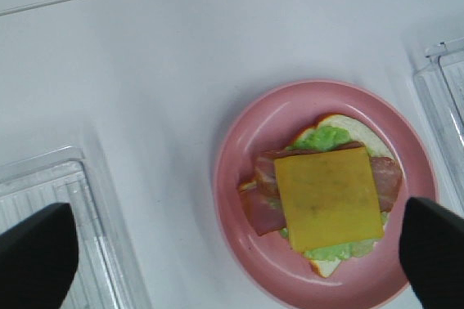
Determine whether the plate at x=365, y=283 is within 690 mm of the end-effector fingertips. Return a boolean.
True
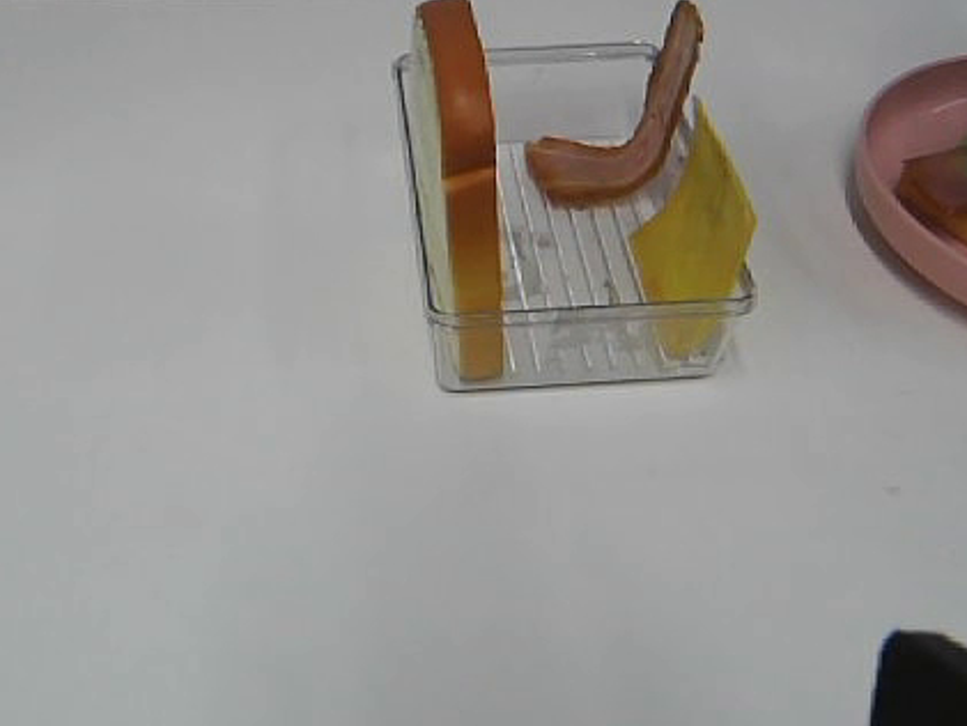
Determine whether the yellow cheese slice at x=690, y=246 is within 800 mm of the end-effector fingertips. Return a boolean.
True
